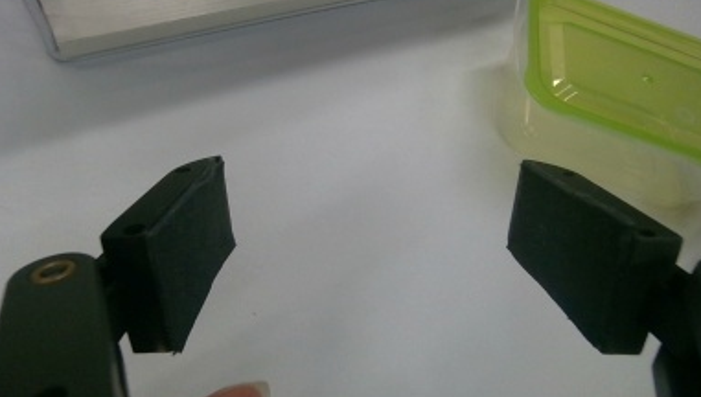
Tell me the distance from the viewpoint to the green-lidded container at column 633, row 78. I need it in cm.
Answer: approx. 22.3 centimeters
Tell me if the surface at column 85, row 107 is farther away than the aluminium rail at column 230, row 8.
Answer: nope
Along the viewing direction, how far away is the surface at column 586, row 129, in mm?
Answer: approx. 263 millimeters
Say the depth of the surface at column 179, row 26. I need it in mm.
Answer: approx. 212 millimeters
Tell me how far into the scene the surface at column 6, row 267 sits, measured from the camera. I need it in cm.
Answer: approx. 15.0 centimeters
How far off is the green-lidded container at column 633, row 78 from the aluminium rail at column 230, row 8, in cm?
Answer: approx. 23.0 centimeters
